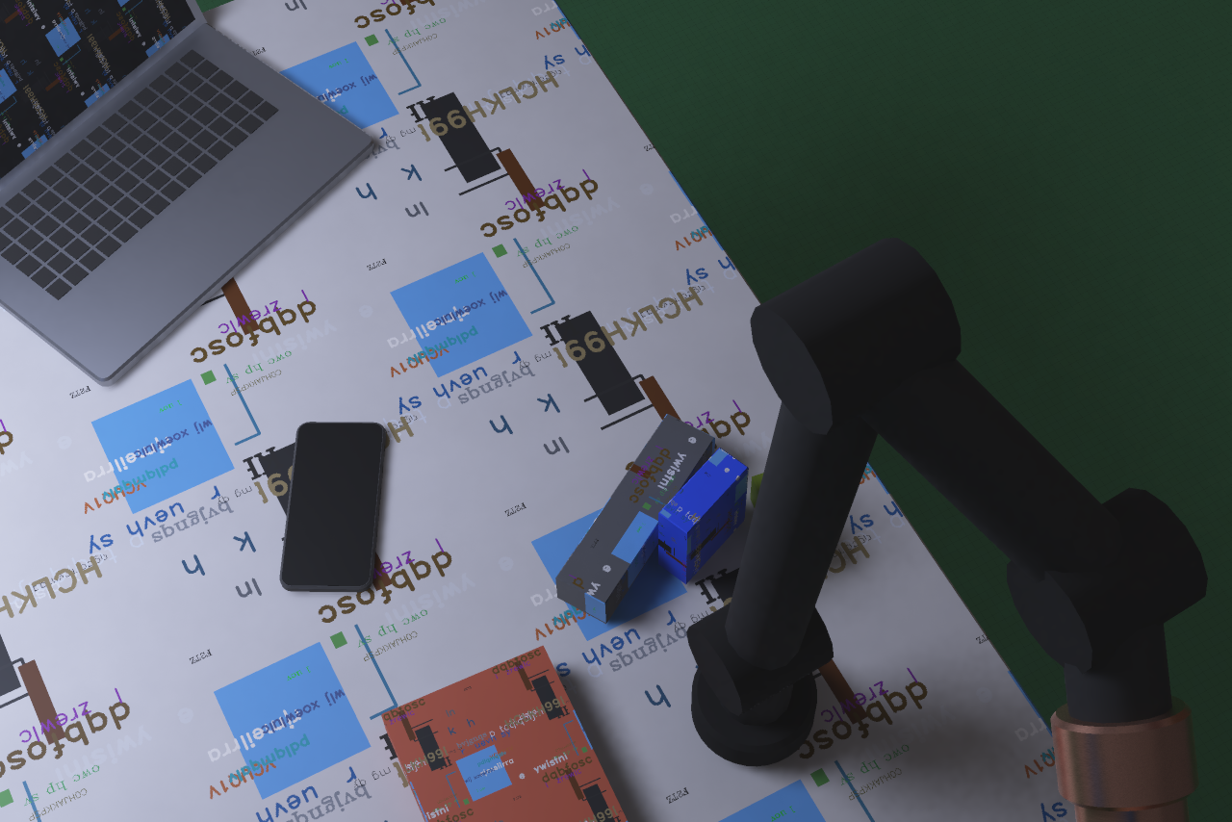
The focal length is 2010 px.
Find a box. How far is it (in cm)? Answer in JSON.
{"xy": [631, 520], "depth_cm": 154.6}
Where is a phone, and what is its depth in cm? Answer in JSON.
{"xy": [333, 507], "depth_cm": 158.8}
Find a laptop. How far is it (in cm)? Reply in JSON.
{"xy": [143, 169], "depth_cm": 175.7}
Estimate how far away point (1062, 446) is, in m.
2.601
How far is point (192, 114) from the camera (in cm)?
178.9
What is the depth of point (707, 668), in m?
1.403
